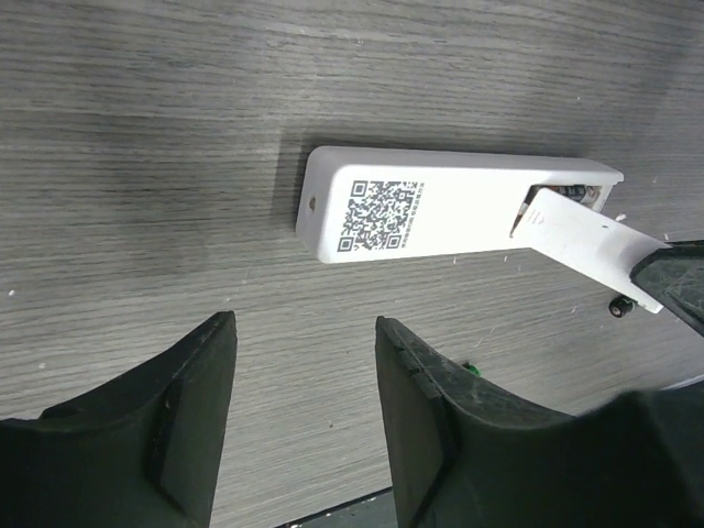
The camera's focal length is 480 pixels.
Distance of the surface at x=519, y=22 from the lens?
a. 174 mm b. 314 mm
a. 174 mm
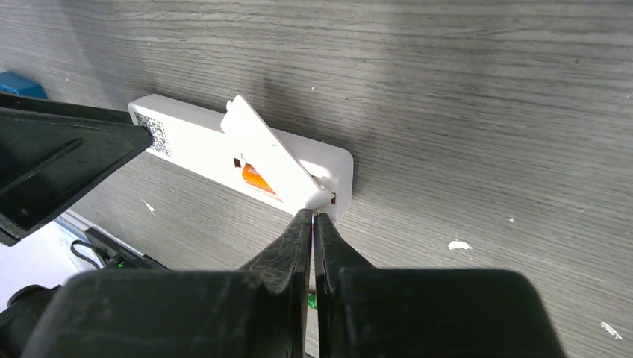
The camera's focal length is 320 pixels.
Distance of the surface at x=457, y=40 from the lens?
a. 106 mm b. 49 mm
a. 106 mm
